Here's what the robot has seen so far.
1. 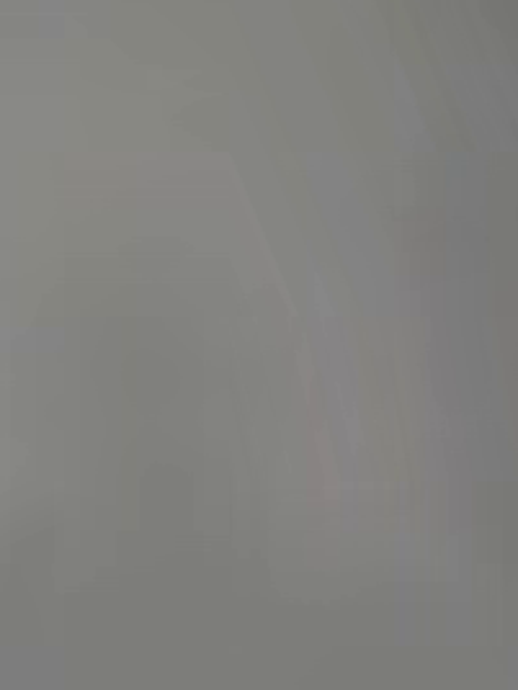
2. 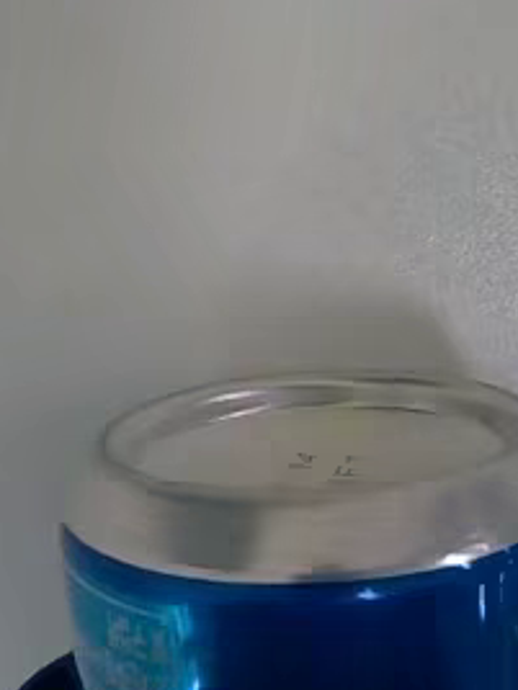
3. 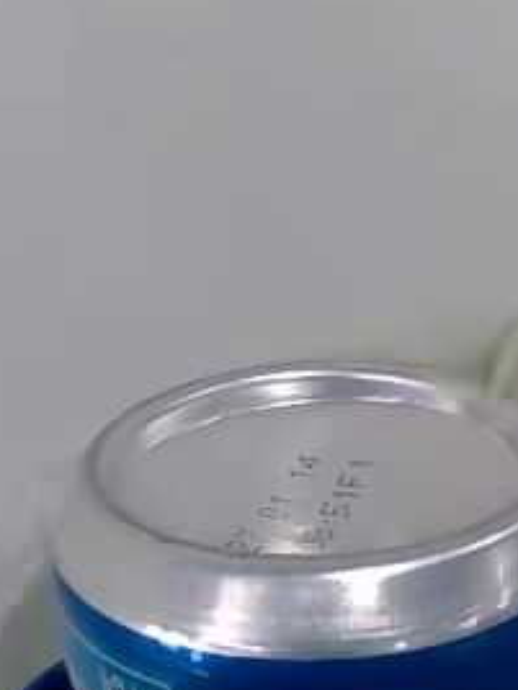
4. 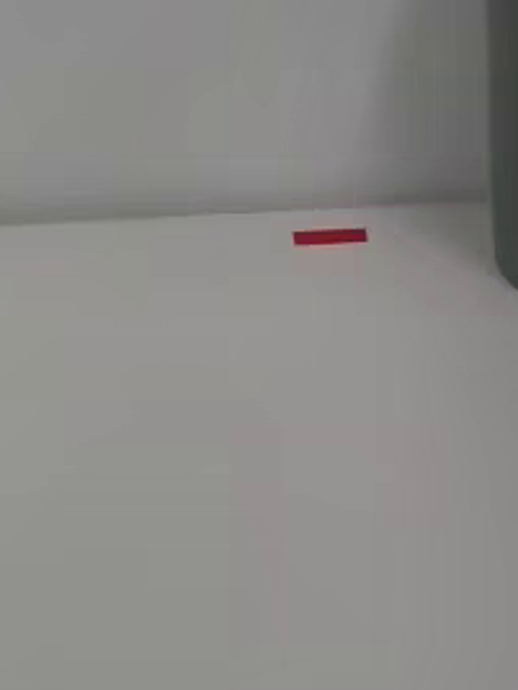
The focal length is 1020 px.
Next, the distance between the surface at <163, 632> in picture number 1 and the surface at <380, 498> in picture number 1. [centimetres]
About 6.1 centimetres
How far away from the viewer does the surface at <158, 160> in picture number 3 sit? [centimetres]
About 33.9 centimetres
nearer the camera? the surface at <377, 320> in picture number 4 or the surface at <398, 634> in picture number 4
The surface at <398, 634> in picture number 4
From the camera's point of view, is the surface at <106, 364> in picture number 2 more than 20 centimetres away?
No
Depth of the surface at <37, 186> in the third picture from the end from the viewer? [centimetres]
About 13.2 centimetres
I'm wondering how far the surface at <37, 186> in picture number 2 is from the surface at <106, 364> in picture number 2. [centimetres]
About 2.4 centimetres
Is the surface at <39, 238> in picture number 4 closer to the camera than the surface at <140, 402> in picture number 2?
No
